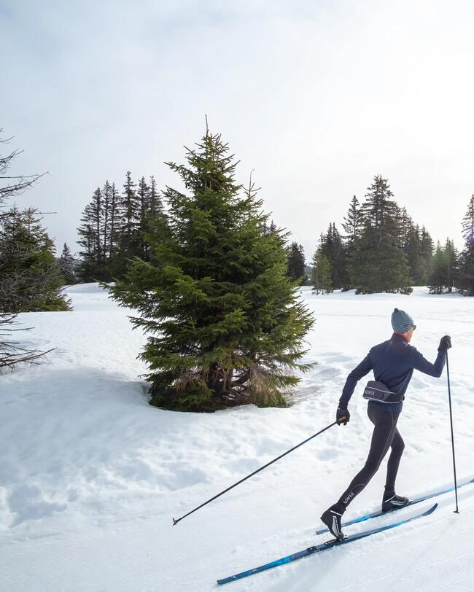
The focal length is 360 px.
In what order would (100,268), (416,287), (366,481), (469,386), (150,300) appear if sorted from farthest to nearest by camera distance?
(416,287) → (100,268) → (469,386) → (150,300) → (366,481)

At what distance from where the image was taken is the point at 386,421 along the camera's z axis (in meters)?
3.72

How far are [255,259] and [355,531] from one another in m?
5.04

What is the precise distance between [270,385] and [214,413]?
140 centimetres

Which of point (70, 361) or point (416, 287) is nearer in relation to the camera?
point (70, 361)

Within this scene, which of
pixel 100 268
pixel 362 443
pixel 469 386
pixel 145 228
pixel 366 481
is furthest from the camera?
pixel 100 268

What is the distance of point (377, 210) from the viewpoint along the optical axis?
42.5 meters

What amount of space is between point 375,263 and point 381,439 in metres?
40.4

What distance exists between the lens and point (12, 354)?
27.3 feet

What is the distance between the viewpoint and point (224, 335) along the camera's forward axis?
282 inches

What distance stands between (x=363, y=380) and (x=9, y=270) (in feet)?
30.5

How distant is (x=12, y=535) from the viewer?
3.90m

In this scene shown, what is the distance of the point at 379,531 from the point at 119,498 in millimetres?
3076

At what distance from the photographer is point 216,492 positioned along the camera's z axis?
180 inches

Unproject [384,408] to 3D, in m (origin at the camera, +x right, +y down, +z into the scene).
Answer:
(1.55, 1.18, 3.75)

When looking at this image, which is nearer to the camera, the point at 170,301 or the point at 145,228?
the point at 170,301

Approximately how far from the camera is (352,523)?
3.71 meters

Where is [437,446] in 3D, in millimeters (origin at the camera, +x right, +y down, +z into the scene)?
(3261, 2453, 5816)

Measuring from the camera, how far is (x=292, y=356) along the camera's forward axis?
774cm

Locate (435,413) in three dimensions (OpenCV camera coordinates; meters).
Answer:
(4.07, 2.39, 7.30)

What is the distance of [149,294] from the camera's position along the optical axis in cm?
755

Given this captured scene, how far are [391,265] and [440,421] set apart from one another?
36628 millimetres
